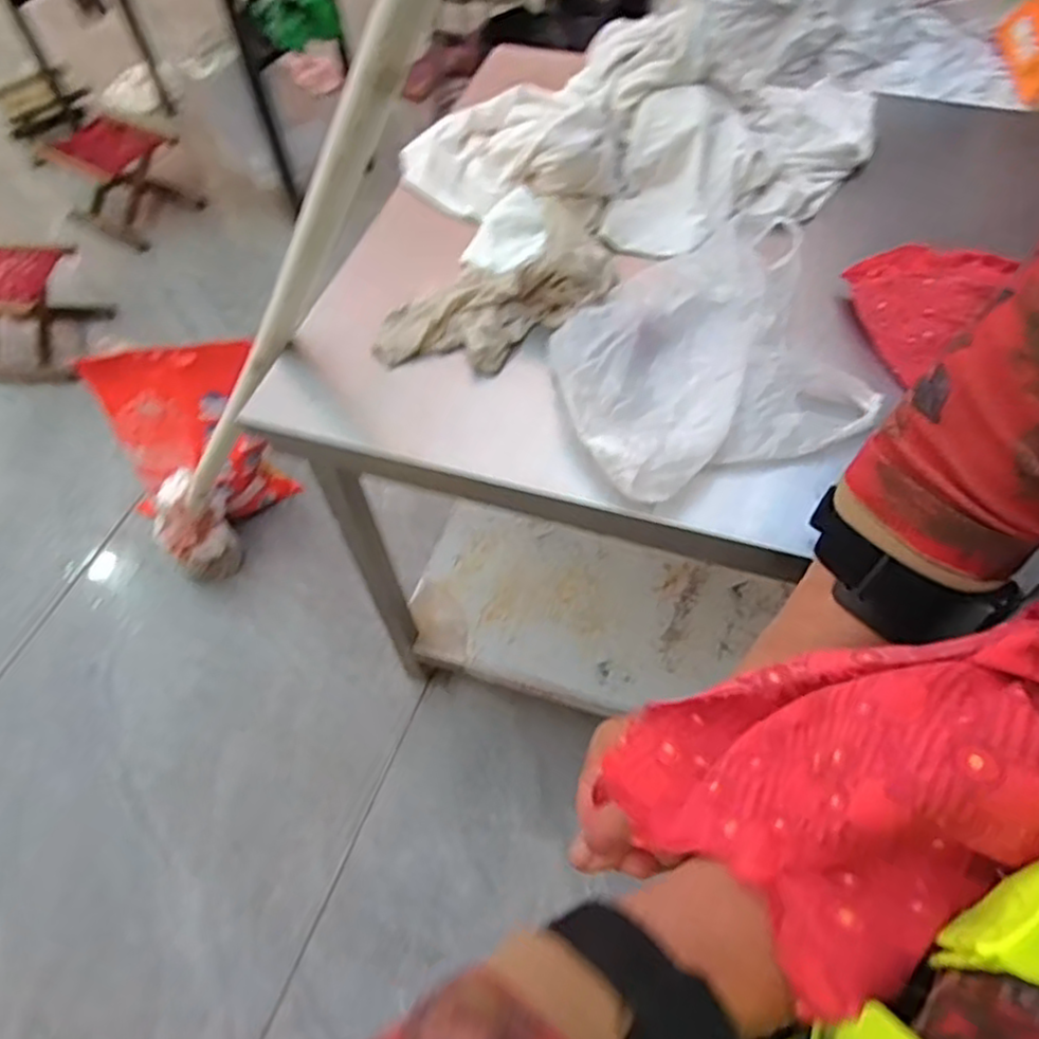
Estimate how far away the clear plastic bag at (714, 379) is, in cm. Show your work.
Edge pixels: (549, 369), (802, 241)
Real span ≈ 28.8 cm
Span in pixels = √((802 - 549)² + (369 - 241)²) = 284 px
Focal length ≈ 750 px
Depth = focal length × real span / span in pixels = 750 × 28.8 / 284 = 76.1 cm
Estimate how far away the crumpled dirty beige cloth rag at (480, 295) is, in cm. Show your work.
Edge pixels: (385, 366), (597, 206)
Real span ≈ 28.9 cm
Span in pixels = √((597 - 385)² + (366 - 206)²) = 266 px
Depth = focal length × real span / span in pixels = 750 × 28.9 / 266 = 81.5 cm
